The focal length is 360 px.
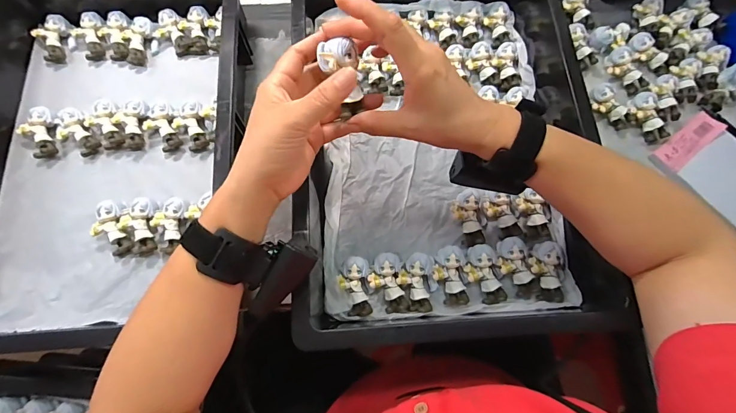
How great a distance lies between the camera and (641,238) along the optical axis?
277 mm

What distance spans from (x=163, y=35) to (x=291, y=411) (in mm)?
514

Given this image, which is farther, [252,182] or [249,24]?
[249,24]

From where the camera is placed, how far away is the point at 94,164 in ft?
1.384

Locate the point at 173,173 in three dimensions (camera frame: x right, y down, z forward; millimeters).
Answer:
(-230, -39, 425)

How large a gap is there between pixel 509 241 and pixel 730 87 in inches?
12.20

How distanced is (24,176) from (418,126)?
1.489 feet

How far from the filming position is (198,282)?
9.73 inches

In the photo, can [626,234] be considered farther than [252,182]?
Yes

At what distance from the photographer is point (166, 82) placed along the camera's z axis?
1.480ft

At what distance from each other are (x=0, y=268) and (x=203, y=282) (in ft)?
1.008

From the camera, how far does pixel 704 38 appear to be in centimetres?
42.1

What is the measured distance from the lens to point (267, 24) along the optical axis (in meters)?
0.488

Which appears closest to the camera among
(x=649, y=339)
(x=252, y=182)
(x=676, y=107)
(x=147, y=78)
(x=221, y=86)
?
(x=252, y=182)

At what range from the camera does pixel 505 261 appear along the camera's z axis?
38.2 cm

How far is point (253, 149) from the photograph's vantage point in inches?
9.87

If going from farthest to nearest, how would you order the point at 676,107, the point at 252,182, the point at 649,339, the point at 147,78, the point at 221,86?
the point at 147,78
the point at 676,107
the point at 221,86
the point at 649,339
the point at 252,182

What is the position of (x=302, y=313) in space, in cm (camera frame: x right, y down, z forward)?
(-5.6, 9.1, 30.6)

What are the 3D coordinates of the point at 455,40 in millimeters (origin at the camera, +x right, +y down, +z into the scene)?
(113, -216, 467)

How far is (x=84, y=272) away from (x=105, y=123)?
0.559 feet

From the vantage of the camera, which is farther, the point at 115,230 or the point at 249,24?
the point at 249,24

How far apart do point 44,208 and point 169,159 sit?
14.4 cm

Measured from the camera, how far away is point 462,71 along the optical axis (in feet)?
1.485
